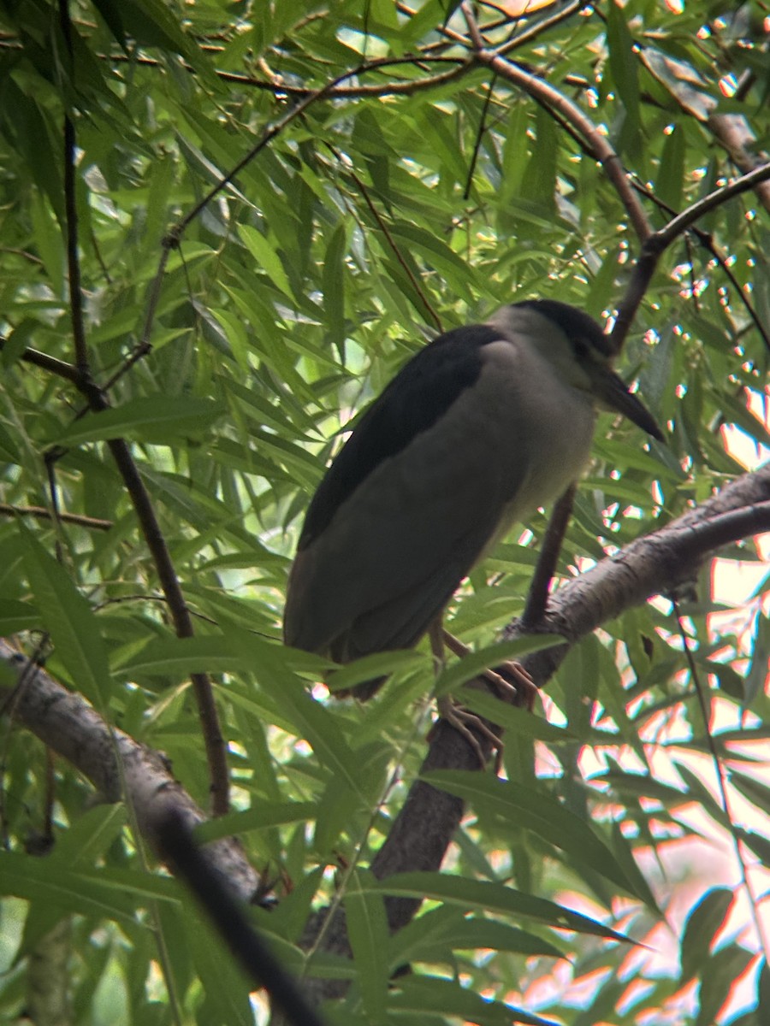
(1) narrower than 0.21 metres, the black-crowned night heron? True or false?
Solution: True.
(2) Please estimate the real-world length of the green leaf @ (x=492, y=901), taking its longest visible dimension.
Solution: Roughly 0.15 metres.
